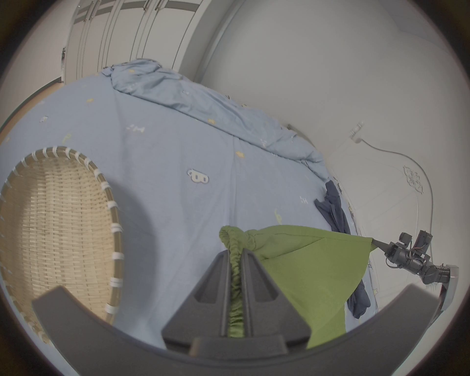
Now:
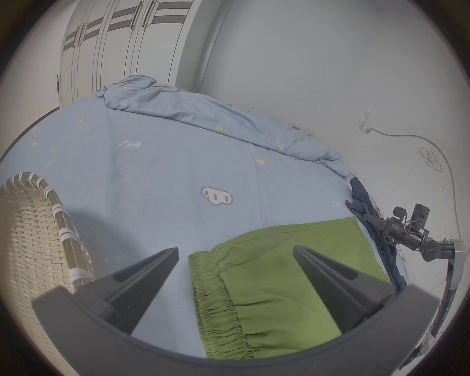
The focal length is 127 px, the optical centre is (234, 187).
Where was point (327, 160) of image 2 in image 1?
[310, 162]
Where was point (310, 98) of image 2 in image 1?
[309, 100]
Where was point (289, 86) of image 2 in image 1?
[291, 85]
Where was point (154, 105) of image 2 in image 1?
[157, 93]
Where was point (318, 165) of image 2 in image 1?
[299, 165]
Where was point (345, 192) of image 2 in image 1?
[318, 192]
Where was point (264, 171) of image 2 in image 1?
[240, 163]
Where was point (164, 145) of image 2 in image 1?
[163, 132]
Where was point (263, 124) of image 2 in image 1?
[251, 121]
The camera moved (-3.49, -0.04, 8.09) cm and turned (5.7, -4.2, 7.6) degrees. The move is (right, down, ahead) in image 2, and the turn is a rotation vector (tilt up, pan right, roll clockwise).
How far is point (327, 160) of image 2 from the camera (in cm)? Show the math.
Same point in image 1: (310, 162)
Lens distortion: too large to triangulate
Depth by eye ≈ 65.0 cm
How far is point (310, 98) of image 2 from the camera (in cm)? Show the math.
Same point in image 1: (309, 100)
Lens distortion: too large to triangulate
Depth by eye ≈ 111.2 cm
